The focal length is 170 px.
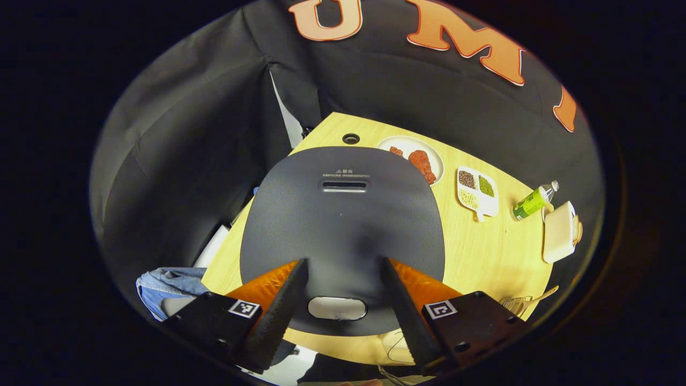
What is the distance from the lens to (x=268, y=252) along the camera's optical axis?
0.15 meters

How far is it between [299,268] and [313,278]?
23mm

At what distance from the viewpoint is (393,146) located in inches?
18.58

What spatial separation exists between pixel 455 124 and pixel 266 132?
0.91 metres

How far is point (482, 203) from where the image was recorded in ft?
1.19

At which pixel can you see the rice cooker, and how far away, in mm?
(343, 230), 161 mm

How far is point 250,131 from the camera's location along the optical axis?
0.72 meters

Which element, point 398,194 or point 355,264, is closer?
point 355,264

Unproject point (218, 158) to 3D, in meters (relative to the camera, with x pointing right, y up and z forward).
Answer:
(-0.560, 0.190, 0.614)

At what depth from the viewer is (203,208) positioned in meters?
0.62

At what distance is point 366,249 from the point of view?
0.15m

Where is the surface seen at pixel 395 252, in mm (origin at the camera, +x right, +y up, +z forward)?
(50, -61, 148)

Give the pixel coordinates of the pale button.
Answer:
(337, 308)

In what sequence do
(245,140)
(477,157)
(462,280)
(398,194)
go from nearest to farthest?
(398,194)
(462,280)
(477,157)
(245,140)

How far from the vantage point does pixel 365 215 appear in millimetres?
168

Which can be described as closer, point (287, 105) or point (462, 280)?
point (462, 280)

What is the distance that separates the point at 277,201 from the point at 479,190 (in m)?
0.52

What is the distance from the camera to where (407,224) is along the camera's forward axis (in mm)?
160

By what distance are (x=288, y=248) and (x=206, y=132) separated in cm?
68.2
